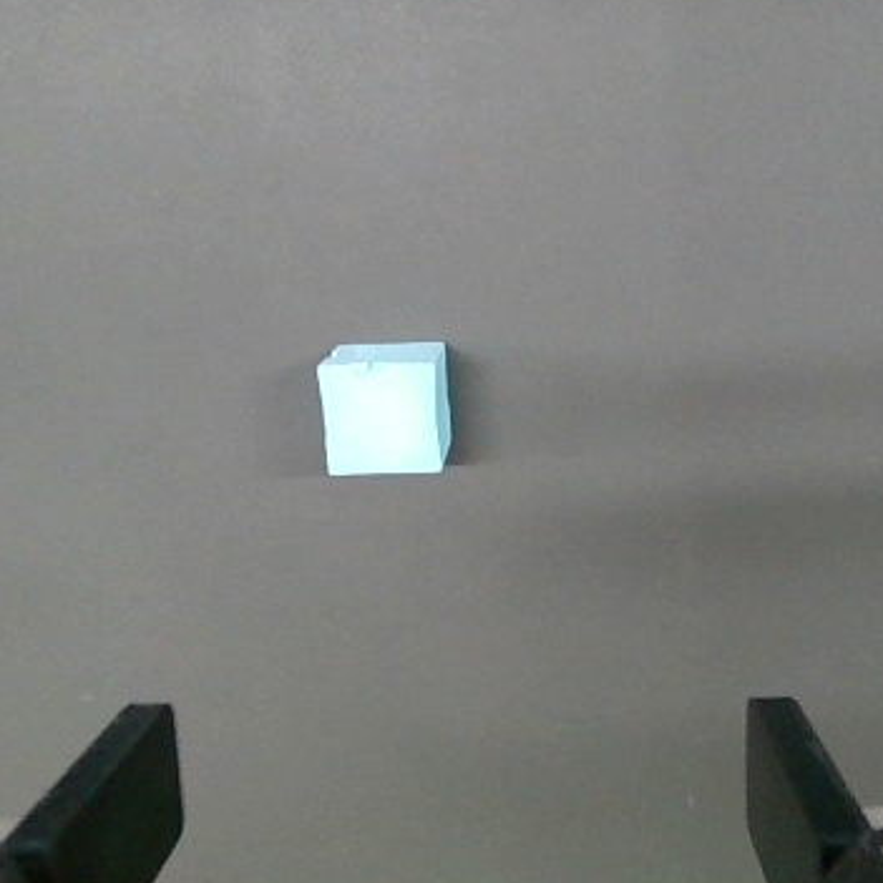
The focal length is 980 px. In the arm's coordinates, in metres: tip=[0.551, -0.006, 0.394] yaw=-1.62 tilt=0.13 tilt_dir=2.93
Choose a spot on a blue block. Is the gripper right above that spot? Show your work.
Blue block: pixel (383, 391)
Spot straight below the gripper: (524, 355)
Error right in the picture ≈ -0.072 m
Error up in the picture ≈ -0.007 m
Picture right, in the arm's axes = (cos(yaw), sin(yaw)) = (cos(-1.62), sin(-1.62)) = (-0.049, -0.999)
Picture up, in the arm's axes = (-sin(yaw), cos(yaw)) = (0.999, -0.049)
Move = error right × picture right + error up × picture up = -0.072 × (-0.049, -0.999) + (-0.007) × (0.999, -0.049) = (-0.003, 0.072) m
Target = tip + move = (0.551, -0.006) + (-0.003, 0.072) = (0.548, 0.066) m
Length of the move = √((-0.003)² + 0.072²) = 0.072 m
Lined up (within 0.02 m)? 0.072 ≥ 0.02, so no
